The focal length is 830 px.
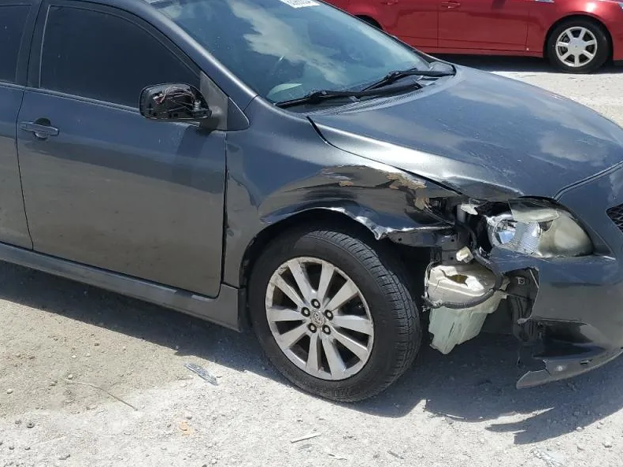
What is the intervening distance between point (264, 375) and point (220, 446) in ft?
1.89

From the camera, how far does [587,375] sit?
12.5 feet

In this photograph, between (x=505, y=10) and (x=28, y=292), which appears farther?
(x=505, y=10)

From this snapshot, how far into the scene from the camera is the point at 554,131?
377cm

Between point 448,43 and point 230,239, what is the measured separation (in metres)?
9.09

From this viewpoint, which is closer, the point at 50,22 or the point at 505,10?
the point at 50,22

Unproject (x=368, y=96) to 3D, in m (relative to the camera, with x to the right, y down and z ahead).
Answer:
(0.26, -0.64, 3.90)

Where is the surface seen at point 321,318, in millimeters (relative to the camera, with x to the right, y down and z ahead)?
(40, 349, 3482)

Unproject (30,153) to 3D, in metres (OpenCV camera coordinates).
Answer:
(-1.41, -0.40, 4.09)

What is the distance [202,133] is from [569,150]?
157 cm

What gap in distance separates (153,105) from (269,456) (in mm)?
1510

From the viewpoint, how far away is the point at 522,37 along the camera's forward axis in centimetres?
1141

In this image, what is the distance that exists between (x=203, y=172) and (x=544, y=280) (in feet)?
4.80

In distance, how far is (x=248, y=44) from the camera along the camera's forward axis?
12.9ft

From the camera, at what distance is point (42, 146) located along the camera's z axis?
4.04m

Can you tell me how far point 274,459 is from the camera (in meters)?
3.24

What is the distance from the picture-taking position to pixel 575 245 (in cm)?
331

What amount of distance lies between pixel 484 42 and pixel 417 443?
30.4 ft

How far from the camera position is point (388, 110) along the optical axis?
3.70 metres

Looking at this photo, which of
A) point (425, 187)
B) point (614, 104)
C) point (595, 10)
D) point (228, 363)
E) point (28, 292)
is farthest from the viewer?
point (595, 10)

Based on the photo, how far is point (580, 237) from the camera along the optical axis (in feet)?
10.9

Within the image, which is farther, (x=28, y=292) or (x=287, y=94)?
(x=28, y=292)

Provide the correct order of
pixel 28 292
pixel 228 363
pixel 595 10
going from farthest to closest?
pixel 595 10 > pixel 28 292 > pixel 228 363
